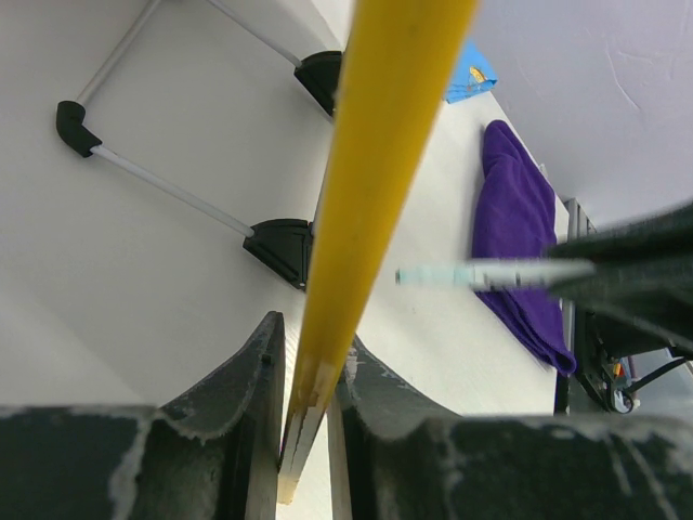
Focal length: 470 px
### Q: distance between point (316, 493) and point (7, 311)?
1: 9 cm
2: 3 cm
3: 5 cm
4: 16 cm
4: 16 cm

### What is the Euclidean distance between point (560, 315) and point (66, 333)?
1: 47 cm
2: 30 cm
1: 47 cm

### Please tell me the depth of point (588, 33) as seen from the camera.
1: 68 cm
2: 123 cm
1: 68 cm

